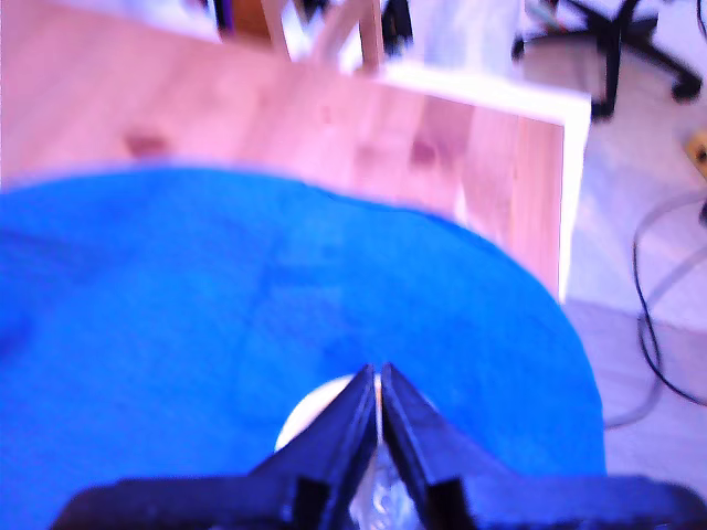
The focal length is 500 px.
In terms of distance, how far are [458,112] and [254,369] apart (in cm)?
30.1

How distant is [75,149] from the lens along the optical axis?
0.40 meters

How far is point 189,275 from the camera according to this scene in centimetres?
33.0

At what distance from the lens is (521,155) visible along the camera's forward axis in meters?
0.44

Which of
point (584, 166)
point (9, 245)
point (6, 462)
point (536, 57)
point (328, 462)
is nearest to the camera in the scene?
point (328, 462)

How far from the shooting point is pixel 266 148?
0.41 m

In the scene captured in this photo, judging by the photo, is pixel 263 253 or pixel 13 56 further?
pixel 13 56

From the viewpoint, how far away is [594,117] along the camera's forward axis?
158.1cm

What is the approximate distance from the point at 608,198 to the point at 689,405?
0.59 meters

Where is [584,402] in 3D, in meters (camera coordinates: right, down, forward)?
(0.137, 0.080, 0.301)

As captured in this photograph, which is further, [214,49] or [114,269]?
[214,49]

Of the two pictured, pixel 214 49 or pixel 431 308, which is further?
pixel 214 49

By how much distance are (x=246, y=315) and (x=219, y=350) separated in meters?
0.03

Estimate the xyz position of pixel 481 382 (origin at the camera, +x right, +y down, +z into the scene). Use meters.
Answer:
(0.074, 0.068, 0.298)

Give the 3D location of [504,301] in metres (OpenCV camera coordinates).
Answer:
(0.099, 0.022, 0.334)

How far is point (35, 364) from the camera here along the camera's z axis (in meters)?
0.30

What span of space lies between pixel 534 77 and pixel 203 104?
147.7 centimetres

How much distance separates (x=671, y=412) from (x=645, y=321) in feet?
0.72

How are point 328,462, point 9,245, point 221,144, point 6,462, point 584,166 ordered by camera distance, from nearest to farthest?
point 328,462
point 6,462
point 9,245
point 221,144
point 584,166

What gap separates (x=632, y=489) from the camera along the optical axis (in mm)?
53

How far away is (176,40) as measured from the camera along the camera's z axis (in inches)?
18.75

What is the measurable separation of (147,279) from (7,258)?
0.08m

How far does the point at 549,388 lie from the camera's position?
305 mm
